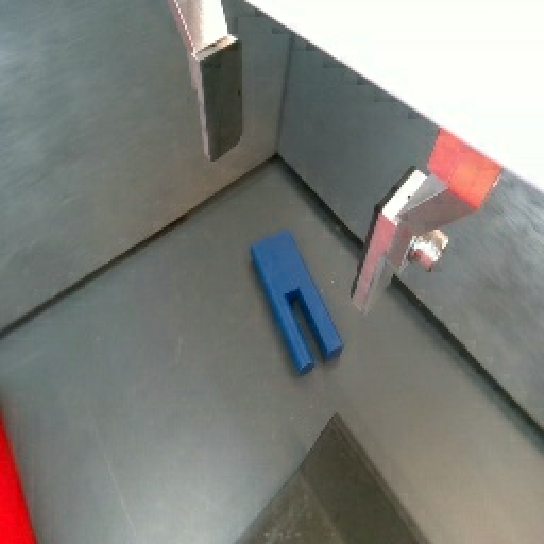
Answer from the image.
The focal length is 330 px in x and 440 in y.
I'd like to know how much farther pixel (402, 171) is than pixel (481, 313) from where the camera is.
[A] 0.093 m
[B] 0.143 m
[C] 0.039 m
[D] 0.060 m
[C]

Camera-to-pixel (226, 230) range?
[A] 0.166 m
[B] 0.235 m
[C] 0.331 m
[C]

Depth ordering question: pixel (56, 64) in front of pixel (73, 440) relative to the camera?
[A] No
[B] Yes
[A]

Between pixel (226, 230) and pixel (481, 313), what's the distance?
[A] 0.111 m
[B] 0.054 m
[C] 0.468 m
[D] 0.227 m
[D]

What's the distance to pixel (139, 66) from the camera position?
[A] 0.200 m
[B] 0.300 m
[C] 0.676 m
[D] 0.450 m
[B]

